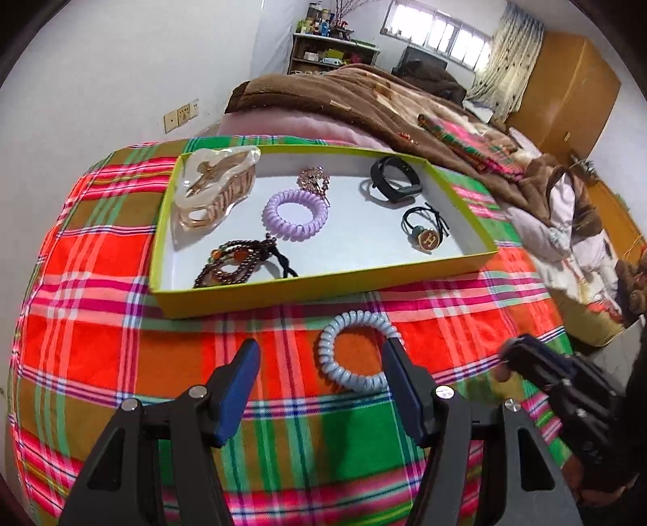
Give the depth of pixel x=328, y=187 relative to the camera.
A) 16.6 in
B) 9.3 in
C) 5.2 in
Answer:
B
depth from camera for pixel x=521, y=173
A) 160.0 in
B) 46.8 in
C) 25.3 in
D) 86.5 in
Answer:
C
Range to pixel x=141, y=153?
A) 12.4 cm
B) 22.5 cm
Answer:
B
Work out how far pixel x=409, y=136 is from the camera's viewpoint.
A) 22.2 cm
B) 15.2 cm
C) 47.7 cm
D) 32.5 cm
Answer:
C
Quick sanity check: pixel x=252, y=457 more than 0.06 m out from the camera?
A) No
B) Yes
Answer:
B
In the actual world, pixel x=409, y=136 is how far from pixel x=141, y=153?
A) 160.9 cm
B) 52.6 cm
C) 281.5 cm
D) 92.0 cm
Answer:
B
